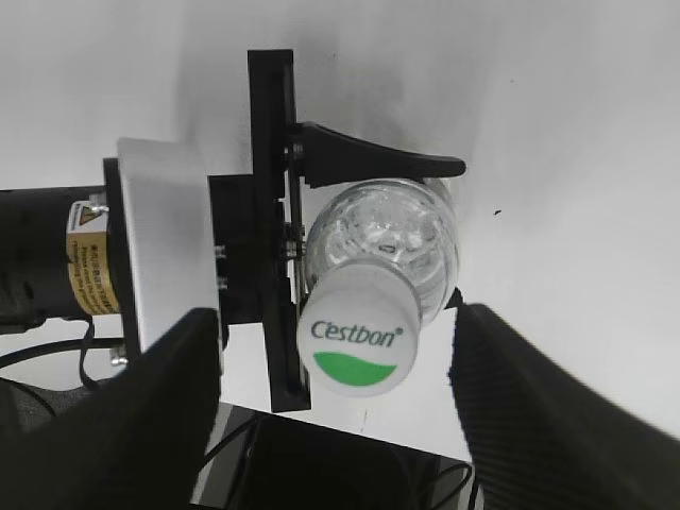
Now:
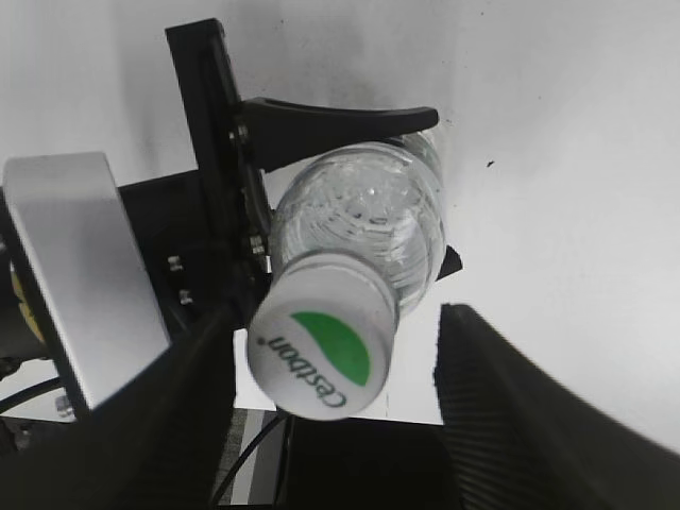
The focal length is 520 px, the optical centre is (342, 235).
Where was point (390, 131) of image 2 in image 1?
[421, 172]
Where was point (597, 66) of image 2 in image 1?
[606, 144]
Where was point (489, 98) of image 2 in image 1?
[507, 155]
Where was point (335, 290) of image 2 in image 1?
[377, 290]
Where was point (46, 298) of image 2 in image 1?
[134, 257]
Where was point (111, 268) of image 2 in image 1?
[190, 242]
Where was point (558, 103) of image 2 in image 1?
[567, 171]
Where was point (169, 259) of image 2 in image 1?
[217, 247]
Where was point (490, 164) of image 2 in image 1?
[497, 212]
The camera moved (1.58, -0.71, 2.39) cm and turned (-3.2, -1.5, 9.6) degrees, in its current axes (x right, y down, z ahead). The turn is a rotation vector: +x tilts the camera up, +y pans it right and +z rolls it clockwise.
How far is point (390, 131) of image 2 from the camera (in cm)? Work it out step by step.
Match in image 1: (421, 172)
Lens distortion: small
With the camera's turn undone = (421, 172) rotated by (3.2, 1.5, -9.6) degrees = (421, 128)
Shift in x = 421 − 390 = 31 px
Pixels from centre = 421 − 342 = 79 px
Depth = (focal length × move right − pixels from centre × move ahead) ÷ shift = (520 × 1.58 − 79 × 2.39) ÷ 31 = (821.6 − 188.81) ÷ 31 = 632.79 ÷ 31 = 20.4 cm
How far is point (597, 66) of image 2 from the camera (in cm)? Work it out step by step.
Match in image 1: (606, 144)
Lens distortion: small
With the camera's turn undone = (606, 144) rotated by (3.2, 1.5, -9.6) degrees = (605, 67)
Shift in x = 605 − 597 = 8 px, too small to triangulate
Depth by eye ≈ 24.2 cm
